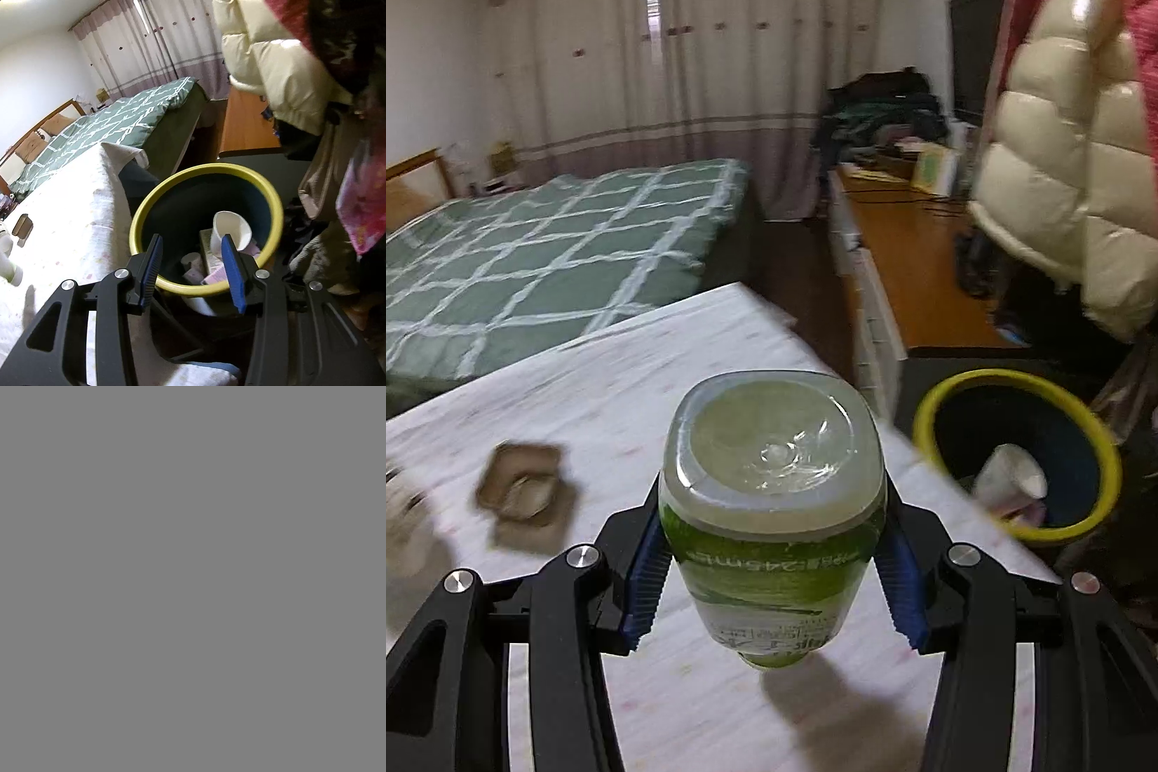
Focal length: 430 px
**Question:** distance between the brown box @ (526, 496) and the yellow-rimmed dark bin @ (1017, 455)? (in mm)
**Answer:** 532 mm

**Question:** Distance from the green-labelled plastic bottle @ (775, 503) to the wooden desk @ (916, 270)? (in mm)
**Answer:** ~1027 mm

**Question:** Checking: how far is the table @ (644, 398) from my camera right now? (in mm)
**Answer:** I'd say 382 mm.

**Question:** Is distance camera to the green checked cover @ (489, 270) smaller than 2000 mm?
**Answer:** yes

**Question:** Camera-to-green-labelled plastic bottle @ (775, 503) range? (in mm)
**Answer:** The depth is 83 mm.

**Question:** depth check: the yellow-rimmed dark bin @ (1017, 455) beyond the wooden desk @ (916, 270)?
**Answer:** no

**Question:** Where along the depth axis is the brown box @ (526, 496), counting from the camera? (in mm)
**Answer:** Approximately 289 mm.

